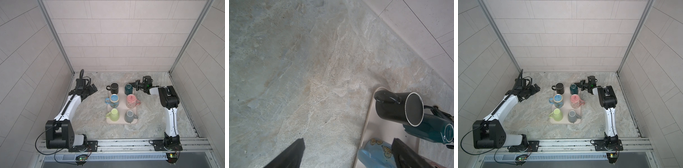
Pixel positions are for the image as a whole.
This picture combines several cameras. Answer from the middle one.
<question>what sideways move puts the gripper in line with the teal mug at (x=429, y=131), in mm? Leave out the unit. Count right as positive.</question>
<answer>+247</answer>
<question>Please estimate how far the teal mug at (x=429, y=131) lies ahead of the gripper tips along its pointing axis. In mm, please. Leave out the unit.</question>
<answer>135</answer>
